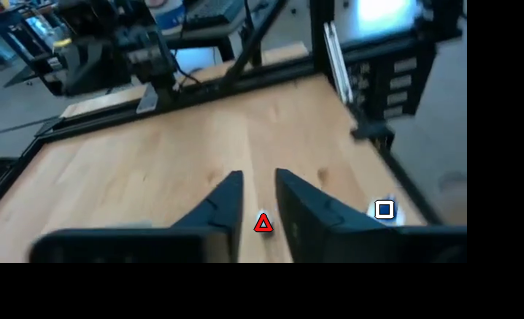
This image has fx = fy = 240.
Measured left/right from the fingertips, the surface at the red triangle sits 21mm right.
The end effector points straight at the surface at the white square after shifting 106mm right and 62mm down.
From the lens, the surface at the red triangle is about 270mm away.
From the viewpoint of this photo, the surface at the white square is 182mm away.
